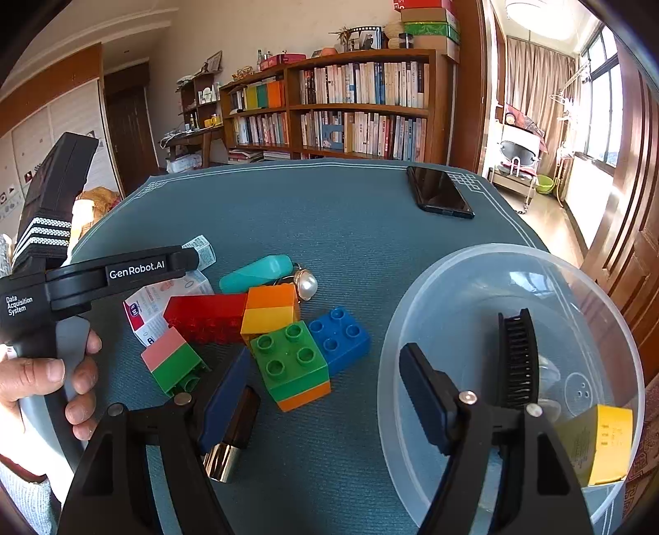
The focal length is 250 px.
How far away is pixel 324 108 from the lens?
1065 millimetres

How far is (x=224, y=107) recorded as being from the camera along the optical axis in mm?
1504

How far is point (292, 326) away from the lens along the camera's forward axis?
128 millimetres

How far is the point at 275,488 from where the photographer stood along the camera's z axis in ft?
0.320

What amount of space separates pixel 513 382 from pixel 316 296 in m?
0.150

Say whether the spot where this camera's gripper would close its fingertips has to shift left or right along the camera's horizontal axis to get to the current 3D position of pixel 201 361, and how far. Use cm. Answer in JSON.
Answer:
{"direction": "left", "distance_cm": 7.1}

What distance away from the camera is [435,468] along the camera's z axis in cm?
9.7

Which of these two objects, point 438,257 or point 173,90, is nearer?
point 438,257

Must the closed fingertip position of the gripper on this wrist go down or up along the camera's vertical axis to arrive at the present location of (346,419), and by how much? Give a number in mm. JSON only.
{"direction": "down", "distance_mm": 41}

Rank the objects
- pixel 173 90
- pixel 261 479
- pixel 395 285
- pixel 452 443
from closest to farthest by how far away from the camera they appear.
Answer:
pixel 452 443
pixel 261 479
pixel 395 285
pixel 173 90

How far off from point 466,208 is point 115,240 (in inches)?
20.23

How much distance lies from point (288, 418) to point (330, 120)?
1323 mm

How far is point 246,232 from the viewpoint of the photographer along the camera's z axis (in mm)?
269

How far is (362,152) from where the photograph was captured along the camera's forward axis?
1092 mm

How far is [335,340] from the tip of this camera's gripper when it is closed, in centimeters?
1.4

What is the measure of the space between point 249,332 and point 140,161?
5.181 m

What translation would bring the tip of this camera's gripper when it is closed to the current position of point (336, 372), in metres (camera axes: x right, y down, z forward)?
(0.006, 0.019, 0.018)

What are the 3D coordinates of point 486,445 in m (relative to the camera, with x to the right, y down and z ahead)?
(0.043, 0.044, 0.047)

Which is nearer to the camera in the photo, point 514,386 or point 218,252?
point 514,386

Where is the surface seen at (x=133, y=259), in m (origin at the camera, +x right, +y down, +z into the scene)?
(-0.100, -0.012, 0.104)

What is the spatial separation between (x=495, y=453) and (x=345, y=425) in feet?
0.298

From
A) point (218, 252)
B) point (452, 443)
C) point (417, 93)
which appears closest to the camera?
point (452, 443)

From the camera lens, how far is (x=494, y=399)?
0.386 ft

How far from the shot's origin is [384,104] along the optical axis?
881 mm

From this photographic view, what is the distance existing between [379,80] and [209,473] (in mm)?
1244

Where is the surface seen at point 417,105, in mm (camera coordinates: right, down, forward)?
(373, -711, 794)

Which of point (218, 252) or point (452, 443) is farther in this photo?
point (218, 252)
